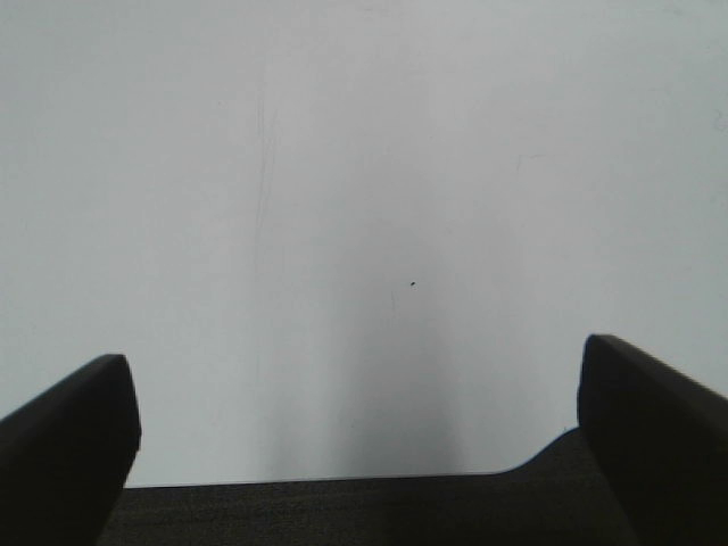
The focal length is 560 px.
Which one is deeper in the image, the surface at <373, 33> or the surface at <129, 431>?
The surface at <373, 33>
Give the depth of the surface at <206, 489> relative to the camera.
30 centimeters
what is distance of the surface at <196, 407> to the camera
31 centimeters
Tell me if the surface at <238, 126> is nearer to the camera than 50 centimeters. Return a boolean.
True
